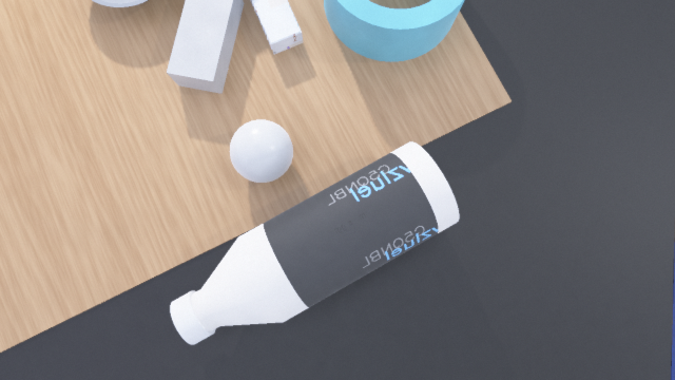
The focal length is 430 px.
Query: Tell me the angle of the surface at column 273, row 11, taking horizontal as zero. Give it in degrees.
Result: 0
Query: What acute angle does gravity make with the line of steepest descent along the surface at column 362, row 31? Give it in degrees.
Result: 0
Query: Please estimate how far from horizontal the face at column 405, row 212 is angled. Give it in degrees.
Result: 17
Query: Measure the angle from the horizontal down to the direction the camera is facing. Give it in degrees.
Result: 82
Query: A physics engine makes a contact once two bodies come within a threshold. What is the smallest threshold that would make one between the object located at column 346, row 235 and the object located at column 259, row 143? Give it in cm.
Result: 2.4
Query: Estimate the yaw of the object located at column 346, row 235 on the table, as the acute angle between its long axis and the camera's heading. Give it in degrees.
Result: 61
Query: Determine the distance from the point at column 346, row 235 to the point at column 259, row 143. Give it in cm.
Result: 8.2
